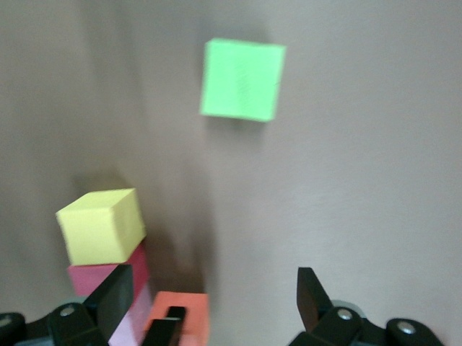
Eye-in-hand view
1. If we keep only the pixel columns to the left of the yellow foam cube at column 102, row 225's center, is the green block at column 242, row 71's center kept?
No.
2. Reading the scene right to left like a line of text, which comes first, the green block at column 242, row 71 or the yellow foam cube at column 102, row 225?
The green block.
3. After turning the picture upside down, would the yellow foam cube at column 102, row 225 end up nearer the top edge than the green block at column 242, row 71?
Yes.
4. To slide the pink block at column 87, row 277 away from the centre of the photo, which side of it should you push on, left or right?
Right.
